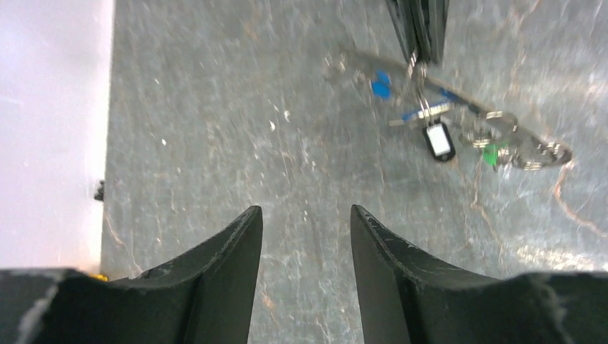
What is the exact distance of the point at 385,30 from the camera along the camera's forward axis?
13.07 inches

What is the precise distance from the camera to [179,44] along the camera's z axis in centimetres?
46.6

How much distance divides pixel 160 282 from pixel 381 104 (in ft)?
1.014

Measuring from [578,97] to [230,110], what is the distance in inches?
14.84

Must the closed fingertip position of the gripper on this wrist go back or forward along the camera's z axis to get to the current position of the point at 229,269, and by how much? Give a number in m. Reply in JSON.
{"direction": "back", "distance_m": 0.063}

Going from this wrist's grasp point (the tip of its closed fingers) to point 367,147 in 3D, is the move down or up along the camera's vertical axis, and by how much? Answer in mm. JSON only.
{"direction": "up", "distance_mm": 46}

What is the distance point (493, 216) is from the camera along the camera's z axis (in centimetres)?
29.2

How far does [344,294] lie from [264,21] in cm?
35.4

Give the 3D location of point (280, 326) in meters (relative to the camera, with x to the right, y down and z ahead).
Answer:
(-0.036, 0.199, 0.400)

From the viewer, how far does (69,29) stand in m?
0.505

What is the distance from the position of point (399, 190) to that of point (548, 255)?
14.2 centimetres

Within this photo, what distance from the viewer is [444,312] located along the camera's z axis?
0.159 ft

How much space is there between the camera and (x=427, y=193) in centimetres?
31.7

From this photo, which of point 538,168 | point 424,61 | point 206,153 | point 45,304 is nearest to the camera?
point 45,304

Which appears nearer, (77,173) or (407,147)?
(407,147)

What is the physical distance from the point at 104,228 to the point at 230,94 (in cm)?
36.4

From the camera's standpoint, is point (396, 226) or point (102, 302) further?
point (396, 226)

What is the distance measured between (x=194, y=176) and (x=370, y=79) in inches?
11.25

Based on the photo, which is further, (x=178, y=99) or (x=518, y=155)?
(x=178, y=99)

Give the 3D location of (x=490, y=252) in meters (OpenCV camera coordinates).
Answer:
(0.173, 0.076, 0.294)

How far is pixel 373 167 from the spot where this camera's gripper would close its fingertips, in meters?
0.207

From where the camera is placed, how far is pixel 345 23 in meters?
0.351

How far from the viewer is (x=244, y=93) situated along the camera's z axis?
0.416 meters

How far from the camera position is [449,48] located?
0.305 m

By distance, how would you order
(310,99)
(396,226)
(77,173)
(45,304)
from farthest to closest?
(77,173) → (310,99) → (396,226) → (45,304)

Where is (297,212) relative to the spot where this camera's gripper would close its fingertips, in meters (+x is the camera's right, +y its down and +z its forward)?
(-0.012, 0.030, 0.235)

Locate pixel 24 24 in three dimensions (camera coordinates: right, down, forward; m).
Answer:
(-0.419, -0.219, 0.455)
